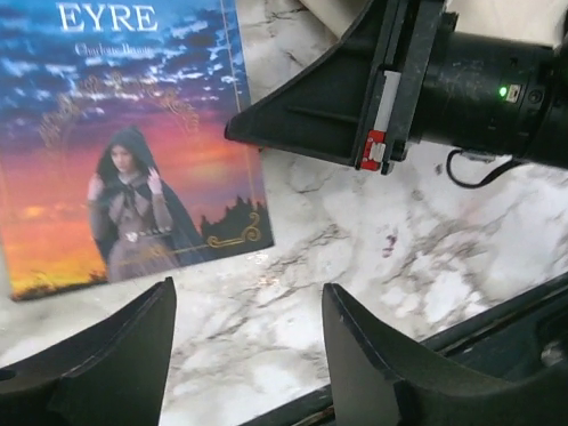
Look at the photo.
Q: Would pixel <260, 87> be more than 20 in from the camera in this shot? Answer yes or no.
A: No
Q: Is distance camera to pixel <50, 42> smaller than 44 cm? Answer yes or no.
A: Yes
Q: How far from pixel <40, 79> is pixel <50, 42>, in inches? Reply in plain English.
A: From pixel <50, 42> to pixel <40, 79> it is 0.8 in.
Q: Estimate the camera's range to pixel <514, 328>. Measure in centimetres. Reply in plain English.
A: Pixel <514, 328> sits 44.3 cm from the camera.
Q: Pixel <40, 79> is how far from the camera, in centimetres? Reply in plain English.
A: From where the picture was taken, pixel <40, 79> is about 22.4 cm away.
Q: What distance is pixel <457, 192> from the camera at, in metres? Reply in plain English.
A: The estimated depth of pixel <457, 192> from the camera is 0.405 m.
